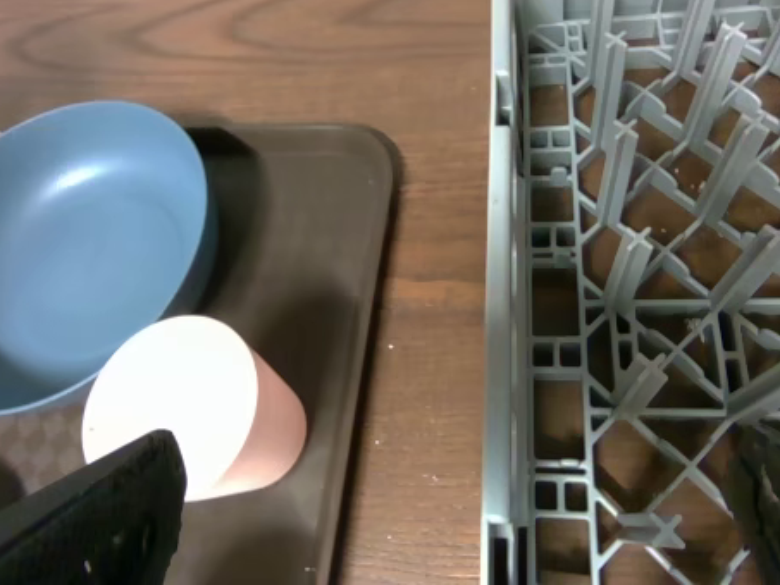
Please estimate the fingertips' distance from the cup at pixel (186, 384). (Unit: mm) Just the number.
171

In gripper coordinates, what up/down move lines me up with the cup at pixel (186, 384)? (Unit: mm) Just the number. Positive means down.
66

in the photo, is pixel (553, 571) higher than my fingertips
no

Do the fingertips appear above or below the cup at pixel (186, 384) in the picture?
below

